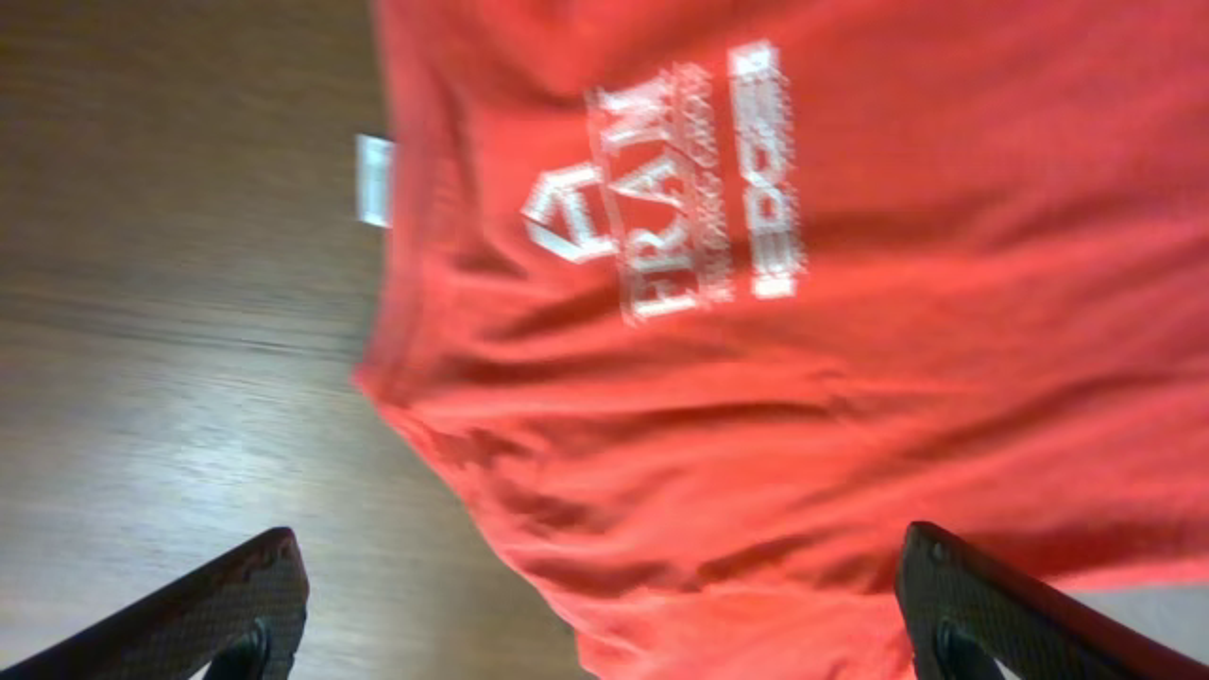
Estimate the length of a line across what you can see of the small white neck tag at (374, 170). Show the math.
Physical span ≈ 3.4 cm
Endpoints: (374, 136), (374, 225)
Span in pixels = 225 - 136 = 89 px
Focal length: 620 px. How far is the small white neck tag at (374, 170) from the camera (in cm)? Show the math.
Depth = focal length * physical span / span in pixels = 620 * 3.4 / 89 = 23.7 cm
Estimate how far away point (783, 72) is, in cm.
22.0
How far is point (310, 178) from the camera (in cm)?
24.2
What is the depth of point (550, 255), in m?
0.250
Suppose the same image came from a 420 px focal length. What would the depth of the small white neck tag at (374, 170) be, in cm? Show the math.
Depth = focal length * physical span / span in pixels = 420 * 3.4 / 89 = 16.0 cm
